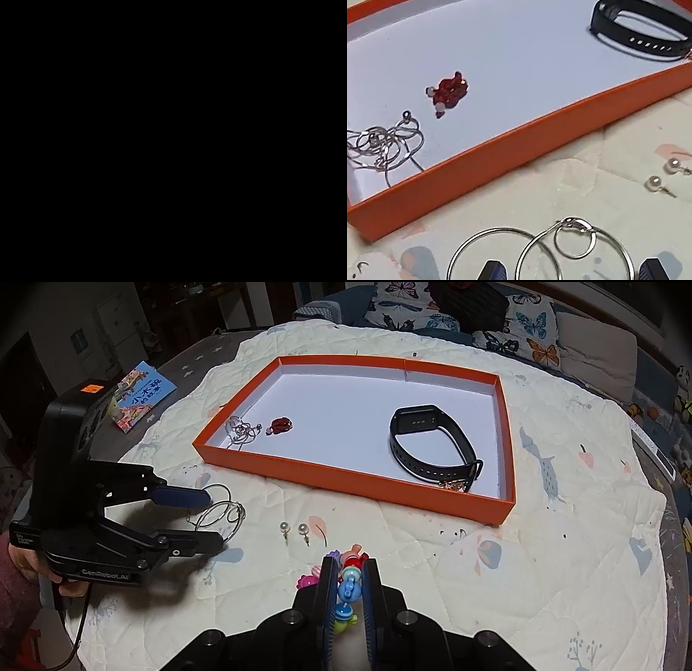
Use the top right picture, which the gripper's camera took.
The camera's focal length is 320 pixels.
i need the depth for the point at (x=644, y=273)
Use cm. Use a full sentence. The estimated depth of the point at (x=644, y=273) from the camera is 10.2 centimeters.
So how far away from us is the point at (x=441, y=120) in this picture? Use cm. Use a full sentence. The point at (x=441, y=120) is at a depth of 17.4 centimeters.
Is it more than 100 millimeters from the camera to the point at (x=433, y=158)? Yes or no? yes
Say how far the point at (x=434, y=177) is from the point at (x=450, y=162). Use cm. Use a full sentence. Measured point to point, the point at (x=434, y=177) and the point at (x=450, y=162) are 0.9 centimeters apart.
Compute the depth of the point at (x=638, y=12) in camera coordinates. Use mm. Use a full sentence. The distance between the lens and the point at (x=638, y=12) is 245 millimeters.
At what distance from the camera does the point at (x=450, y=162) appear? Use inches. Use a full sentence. The point at (x=450, y=162) appears at a camera distance of 4.9 inches.
